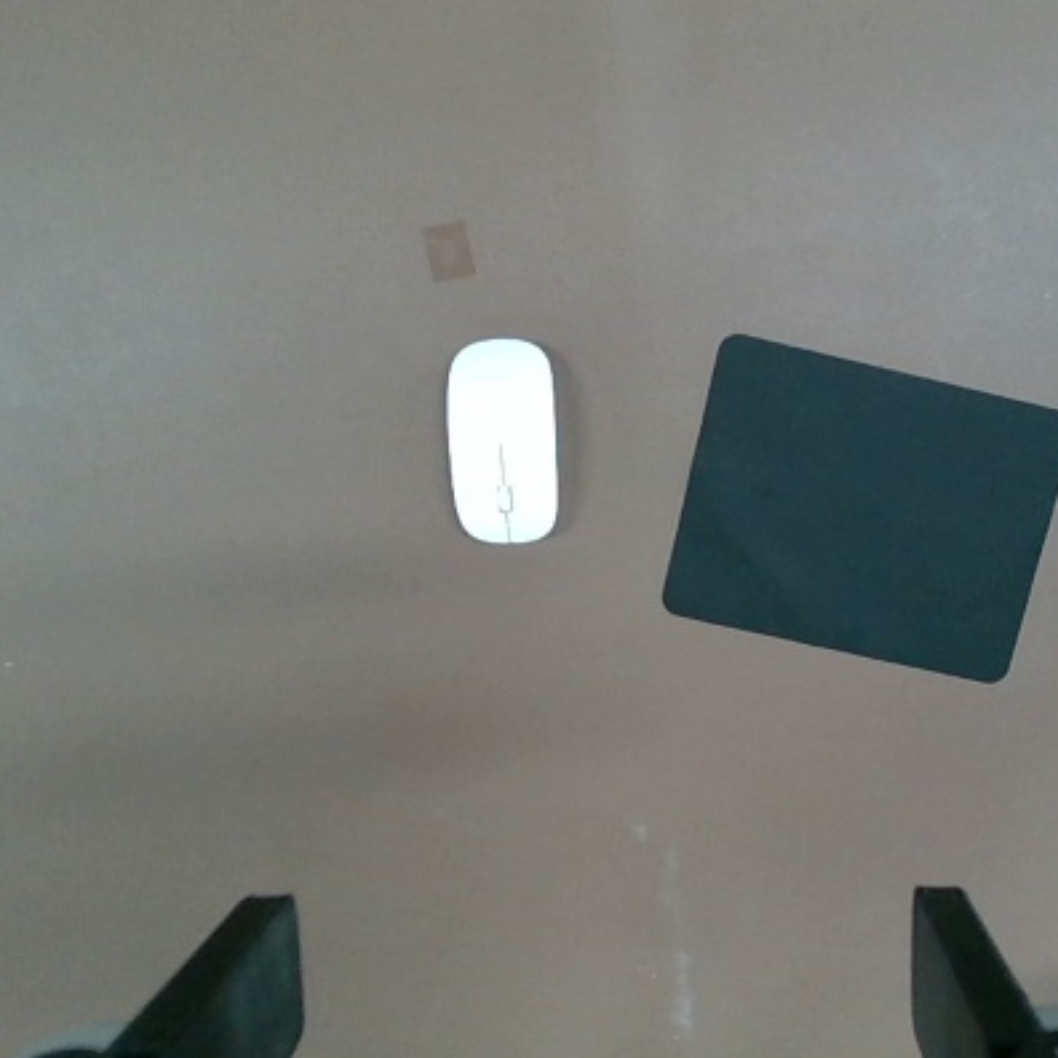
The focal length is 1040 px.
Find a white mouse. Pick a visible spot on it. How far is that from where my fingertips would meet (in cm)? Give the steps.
Where the fingertips would meet: pixel (611, 910), depth ≈ 16.4 cm
White mouse: pixel (503, 474), depth ≈ 56.9 cm
Forward = object depth − fingertip depth = 56.9 − 16.4 = 40.5 cm
Right of the fingertips ≈ -8.4 cm
Down from the fingertips ≈ -8.7 cm
Straight-line distance = √(forward² + right² + down²) = √(40.5² + (-8.4)² + (-8.7)²) = 42.3 cm
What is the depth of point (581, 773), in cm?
60.8
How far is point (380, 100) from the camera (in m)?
0.555
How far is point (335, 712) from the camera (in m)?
0.600
